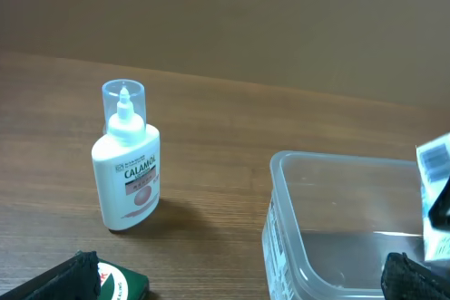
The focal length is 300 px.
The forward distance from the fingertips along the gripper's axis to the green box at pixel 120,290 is 8 centimetres.
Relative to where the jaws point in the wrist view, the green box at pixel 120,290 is 10 centimetres down.
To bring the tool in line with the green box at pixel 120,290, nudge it left.
